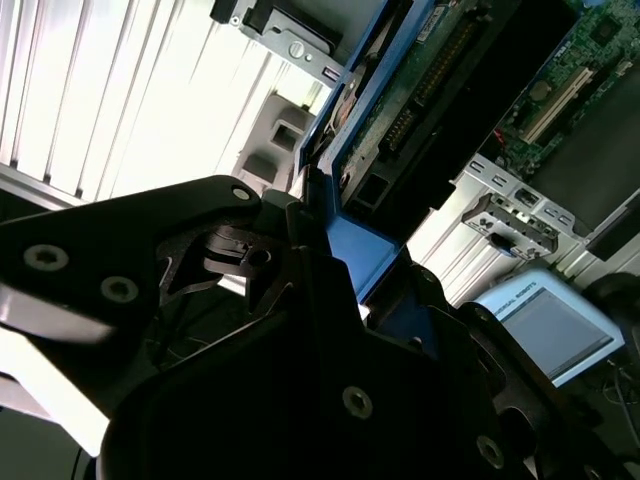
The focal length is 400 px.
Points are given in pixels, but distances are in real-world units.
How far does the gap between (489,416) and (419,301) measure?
0.126ft

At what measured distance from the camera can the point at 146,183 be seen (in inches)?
19.35

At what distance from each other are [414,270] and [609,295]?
1.877 ft

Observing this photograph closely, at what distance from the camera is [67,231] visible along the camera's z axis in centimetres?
7.3

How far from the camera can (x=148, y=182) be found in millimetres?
491

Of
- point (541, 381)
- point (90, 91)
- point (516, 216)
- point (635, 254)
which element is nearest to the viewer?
point (541, 381)

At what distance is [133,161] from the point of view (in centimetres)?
47.7

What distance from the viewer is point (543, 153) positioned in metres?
0.44

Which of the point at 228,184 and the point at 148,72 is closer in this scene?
the point at 228,184

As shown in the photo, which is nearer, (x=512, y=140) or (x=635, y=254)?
(x=512, y=140)

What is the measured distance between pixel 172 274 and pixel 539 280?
0.53m

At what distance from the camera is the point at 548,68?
400 mm

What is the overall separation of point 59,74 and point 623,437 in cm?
270.9

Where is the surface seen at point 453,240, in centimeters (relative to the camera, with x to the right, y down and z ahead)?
(18.0, 0.3, 52.8)

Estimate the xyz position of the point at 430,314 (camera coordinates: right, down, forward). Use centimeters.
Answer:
(2.9, 2.0, 10.3)

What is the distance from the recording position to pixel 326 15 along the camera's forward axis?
0.837 ft

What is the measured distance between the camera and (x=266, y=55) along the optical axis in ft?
1.36

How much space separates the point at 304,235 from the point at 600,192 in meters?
0.34

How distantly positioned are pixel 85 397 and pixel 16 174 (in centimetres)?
55.3

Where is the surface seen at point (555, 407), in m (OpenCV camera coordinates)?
(0.058, 0.041, 0.096)

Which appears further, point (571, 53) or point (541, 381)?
point (571, 53)

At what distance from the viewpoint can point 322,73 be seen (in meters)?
0.26

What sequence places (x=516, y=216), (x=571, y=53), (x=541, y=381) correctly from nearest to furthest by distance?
(x=541, y=381) < (x=516, y=216) < (x=571, y=53)
